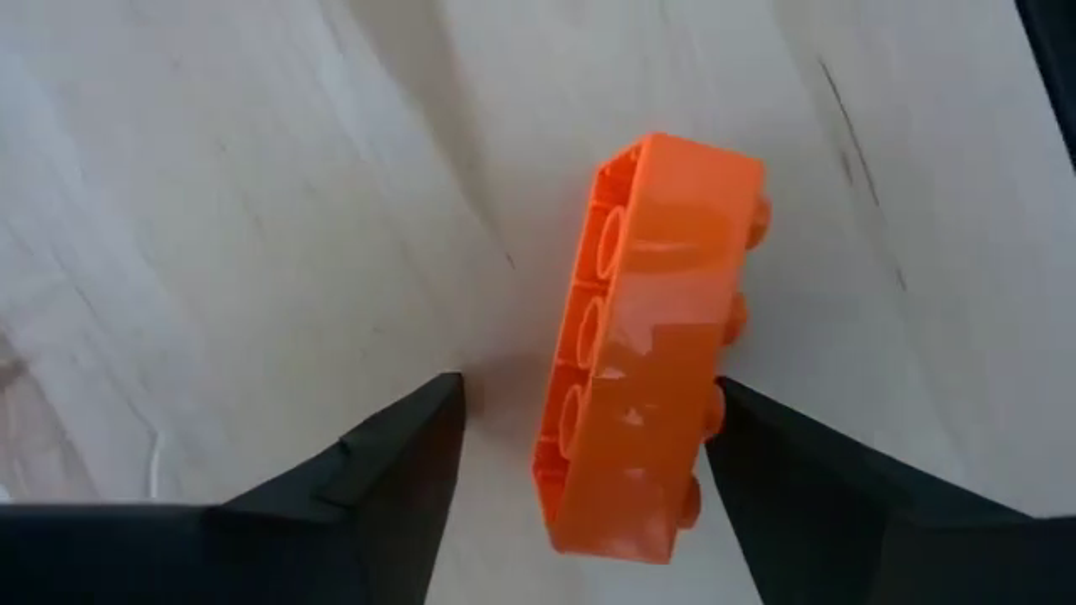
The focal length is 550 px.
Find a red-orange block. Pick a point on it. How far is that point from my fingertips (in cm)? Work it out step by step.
Where the fingertips would meet: pixel (592, 402), depth ≈ 11.0 cm
Red-orange block: pixel (678, 212), depth ≈ 7.6 cm
Ahead = object depth - fingertip depth = 7.6 - 11.0 = -3.4 cm
Right of the fingertips ≈ 0.9 cm
Down from the fingertips ≈ -3.2 cm
Distance = √(ahead² + right² + down²) = √((-3.4)² + 0.9² + (-3.2)²) = 4.8 cm
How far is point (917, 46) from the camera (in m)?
0.117
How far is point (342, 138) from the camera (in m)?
0.103
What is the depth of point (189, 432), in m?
0.104
